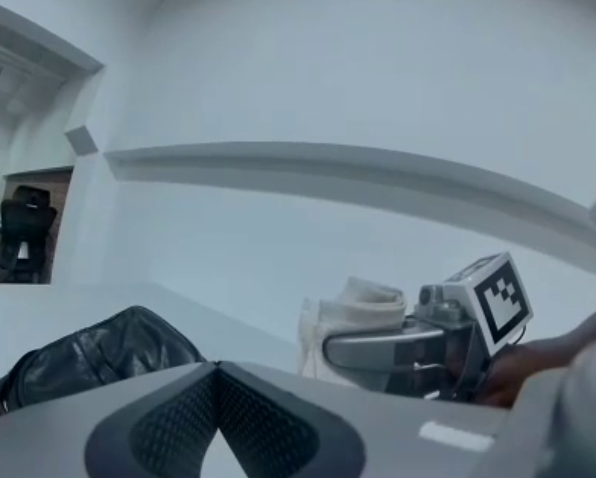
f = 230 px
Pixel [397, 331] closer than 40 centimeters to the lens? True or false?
true
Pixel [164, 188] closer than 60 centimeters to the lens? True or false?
false
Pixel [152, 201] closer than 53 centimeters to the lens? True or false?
false
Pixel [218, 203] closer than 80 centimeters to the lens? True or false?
false
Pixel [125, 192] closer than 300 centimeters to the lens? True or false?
true
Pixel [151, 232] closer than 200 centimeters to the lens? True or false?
true
